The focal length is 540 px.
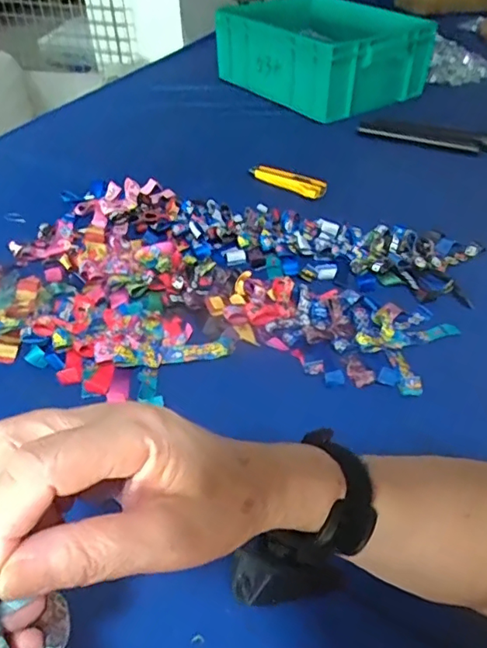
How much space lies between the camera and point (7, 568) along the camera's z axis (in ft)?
0.632

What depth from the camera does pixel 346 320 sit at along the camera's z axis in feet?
2.034

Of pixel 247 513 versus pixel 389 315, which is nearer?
pixel 247 513

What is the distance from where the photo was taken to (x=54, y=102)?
7.020 ft

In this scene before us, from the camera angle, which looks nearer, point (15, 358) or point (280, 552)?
point (280, 552)

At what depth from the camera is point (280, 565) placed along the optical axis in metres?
0.299

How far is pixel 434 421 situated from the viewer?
540 mm

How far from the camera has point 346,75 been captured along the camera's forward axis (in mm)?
1051

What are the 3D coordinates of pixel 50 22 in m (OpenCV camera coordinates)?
(-0.761, -1.188, 2.172)

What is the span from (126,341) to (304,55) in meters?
0.708

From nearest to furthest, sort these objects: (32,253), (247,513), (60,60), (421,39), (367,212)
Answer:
(247,513)
(32,253)
(421,39)
(367,212)
(60,60)

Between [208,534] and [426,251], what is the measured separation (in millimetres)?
581

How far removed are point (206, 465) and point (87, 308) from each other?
445 millimetres

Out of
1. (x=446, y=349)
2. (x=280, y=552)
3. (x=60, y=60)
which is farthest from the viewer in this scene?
(x=60, y=60)

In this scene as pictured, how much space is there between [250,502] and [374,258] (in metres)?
0.526

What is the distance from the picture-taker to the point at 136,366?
57.7cm

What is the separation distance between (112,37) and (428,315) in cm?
189.3

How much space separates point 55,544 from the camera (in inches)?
7.92

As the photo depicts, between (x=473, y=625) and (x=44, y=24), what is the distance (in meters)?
2.507

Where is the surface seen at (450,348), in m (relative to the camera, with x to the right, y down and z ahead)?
(0.226, 0.027, 0.591)

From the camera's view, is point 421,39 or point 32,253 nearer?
point 32,253

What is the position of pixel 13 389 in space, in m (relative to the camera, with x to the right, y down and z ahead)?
(-0.247, 0.070, 0.576)

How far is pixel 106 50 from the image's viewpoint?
2.093 m
